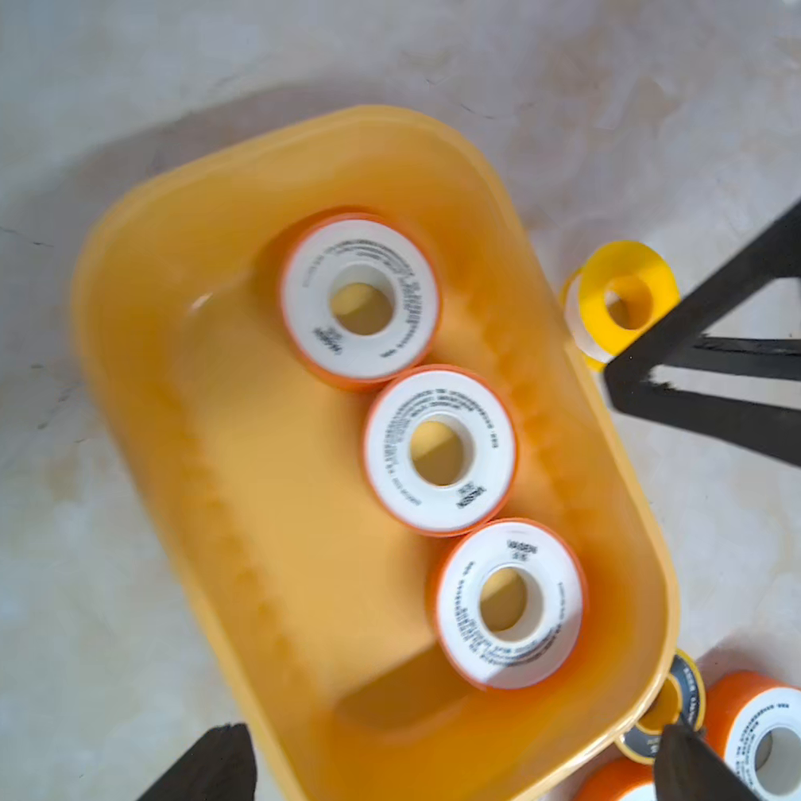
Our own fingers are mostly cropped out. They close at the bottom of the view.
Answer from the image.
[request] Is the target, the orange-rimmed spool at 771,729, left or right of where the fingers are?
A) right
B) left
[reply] A
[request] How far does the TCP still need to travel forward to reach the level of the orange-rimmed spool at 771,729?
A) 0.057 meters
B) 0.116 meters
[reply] B
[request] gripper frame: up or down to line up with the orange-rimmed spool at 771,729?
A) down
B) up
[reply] A
